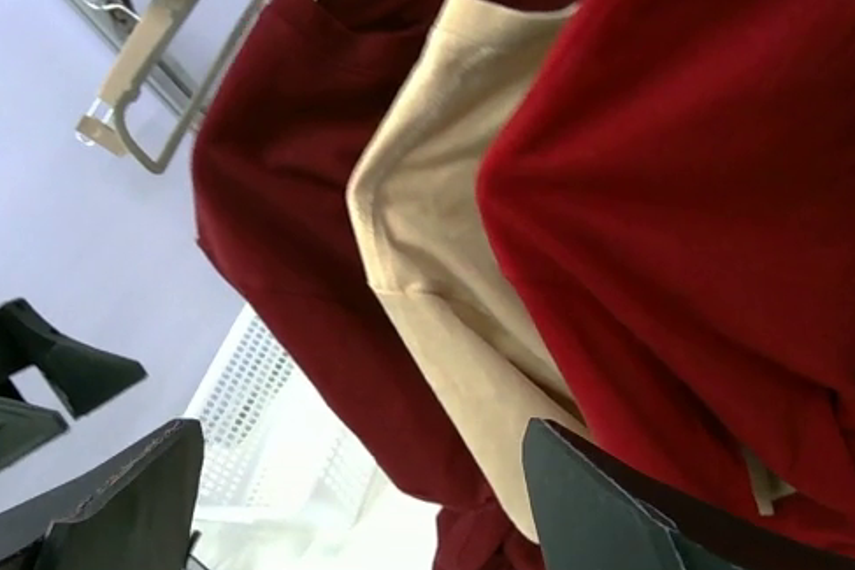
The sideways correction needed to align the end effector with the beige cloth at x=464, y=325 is 5.3 cm right.
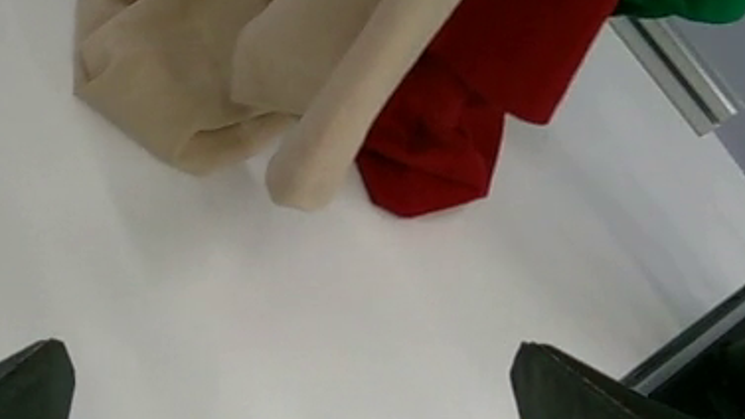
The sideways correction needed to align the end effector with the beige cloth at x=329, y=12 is 1.1 cm right.
